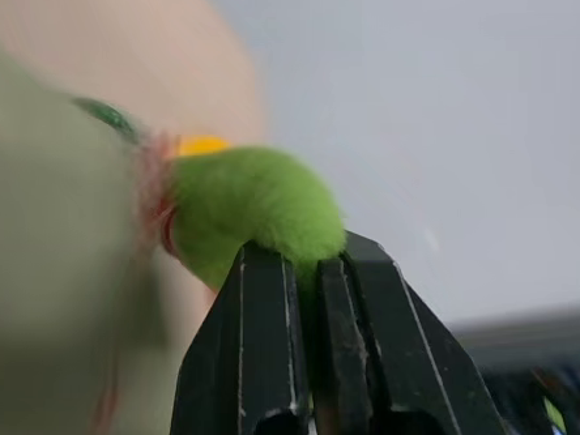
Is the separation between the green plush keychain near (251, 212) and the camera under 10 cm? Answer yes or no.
Yes

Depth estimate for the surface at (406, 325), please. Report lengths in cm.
Around 6.8 cm

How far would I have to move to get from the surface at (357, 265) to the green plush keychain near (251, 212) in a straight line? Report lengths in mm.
Around 20 mm

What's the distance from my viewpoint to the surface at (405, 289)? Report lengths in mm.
Around 75 mm

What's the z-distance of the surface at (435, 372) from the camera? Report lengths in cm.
Around 6.4 cm

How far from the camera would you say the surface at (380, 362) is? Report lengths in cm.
Around 6.4 cm

